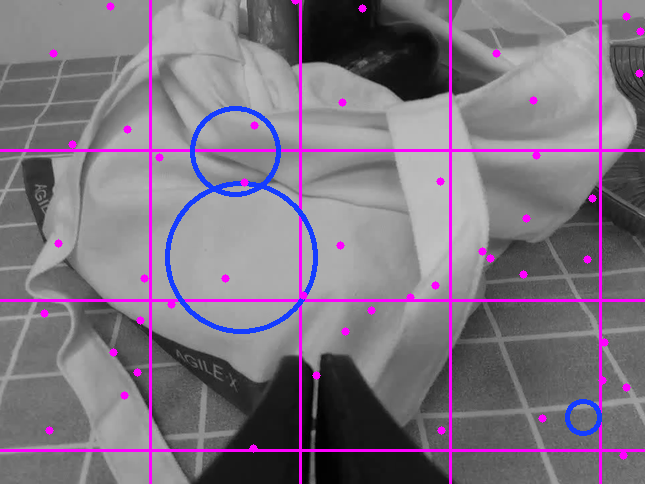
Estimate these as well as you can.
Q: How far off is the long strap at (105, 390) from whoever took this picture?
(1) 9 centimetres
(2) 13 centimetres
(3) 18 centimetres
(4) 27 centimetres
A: 4
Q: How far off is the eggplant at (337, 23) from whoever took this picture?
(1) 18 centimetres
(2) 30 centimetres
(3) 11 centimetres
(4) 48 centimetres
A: 2
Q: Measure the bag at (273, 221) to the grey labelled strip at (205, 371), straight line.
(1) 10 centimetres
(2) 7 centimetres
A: 2
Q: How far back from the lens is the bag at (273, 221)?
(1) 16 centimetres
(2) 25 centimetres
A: 2
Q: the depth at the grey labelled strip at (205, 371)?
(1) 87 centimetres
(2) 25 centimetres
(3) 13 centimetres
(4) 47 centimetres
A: 2
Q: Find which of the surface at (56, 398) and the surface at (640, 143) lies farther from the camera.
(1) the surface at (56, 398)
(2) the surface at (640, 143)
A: 2
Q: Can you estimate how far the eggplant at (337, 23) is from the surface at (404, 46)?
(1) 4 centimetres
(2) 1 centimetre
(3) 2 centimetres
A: 1
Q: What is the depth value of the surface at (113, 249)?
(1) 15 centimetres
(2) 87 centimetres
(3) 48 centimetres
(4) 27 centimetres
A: 4
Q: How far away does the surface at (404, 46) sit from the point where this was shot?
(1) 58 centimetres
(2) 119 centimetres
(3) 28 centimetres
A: 3
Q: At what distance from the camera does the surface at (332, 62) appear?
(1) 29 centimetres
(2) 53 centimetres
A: 1
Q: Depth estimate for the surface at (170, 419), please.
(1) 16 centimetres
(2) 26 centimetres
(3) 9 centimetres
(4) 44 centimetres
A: 2
